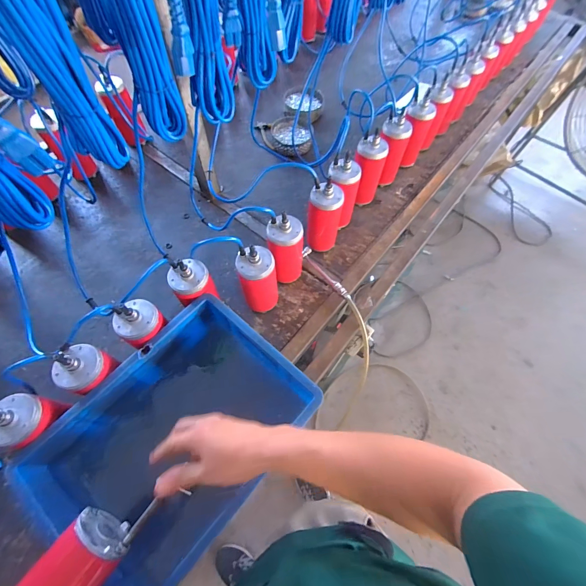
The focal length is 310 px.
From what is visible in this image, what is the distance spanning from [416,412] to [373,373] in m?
0.239

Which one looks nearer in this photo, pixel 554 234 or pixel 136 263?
pixel 136 263

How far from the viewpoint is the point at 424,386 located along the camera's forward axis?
138.8cm

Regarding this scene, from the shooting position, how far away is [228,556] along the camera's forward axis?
1100mm

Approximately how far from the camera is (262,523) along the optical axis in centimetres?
116.5

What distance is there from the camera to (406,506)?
334 mm

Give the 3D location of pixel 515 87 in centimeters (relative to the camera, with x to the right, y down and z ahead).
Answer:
(84.1, -77.7, 116.3)

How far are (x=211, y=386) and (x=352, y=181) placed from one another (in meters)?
0.586

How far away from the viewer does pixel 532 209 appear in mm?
1819

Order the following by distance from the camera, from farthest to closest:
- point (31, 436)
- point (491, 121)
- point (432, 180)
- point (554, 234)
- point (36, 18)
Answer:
point (554, 234), point (491, 121), point (432, 180), point (36, 18), point (31, 436)

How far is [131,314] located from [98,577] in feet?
1.119

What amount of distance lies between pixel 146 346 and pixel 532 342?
1.667 meters

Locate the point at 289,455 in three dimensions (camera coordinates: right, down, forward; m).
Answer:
(-0.004, 0.188, 0.356)

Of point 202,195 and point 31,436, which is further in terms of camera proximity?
point 202,195

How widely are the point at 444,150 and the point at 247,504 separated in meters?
1.433

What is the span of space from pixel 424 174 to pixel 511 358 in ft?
3.374

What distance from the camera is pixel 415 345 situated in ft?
4.829

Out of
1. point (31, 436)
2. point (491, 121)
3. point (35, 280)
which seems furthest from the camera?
point (491, 121)

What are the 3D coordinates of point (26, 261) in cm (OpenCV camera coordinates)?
(-67.0, -7.8, 77.1)

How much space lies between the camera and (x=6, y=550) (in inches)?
20.60

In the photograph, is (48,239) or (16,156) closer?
(16,156)

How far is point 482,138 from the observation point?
3.317 feet

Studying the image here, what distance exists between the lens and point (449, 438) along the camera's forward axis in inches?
51.09
